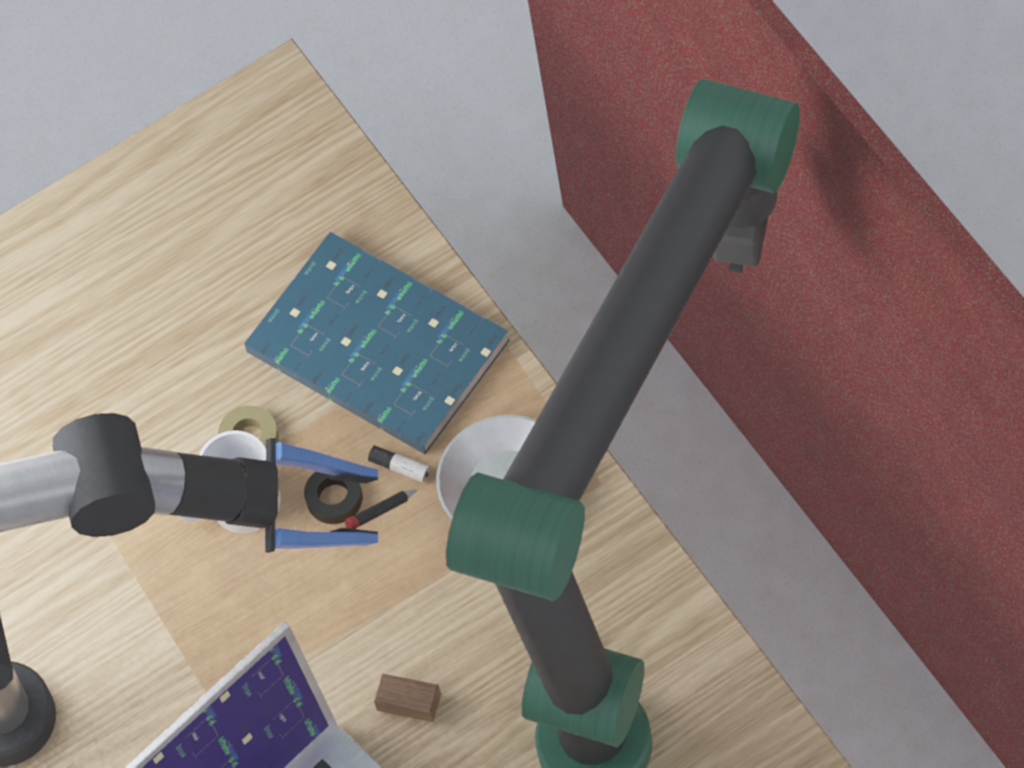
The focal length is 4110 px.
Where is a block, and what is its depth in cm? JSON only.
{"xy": [407, 697], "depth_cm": 418.8}
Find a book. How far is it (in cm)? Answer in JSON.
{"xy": [377, 342], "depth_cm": 438.6}
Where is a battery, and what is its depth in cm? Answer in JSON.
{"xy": [398, 463], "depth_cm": 432.1}
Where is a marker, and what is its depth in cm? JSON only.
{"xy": [379, 509], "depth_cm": 404.5}
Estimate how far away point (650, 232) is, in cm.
383.0
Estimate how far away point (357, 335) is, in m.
4.39
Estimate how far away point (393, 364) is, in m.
4.37
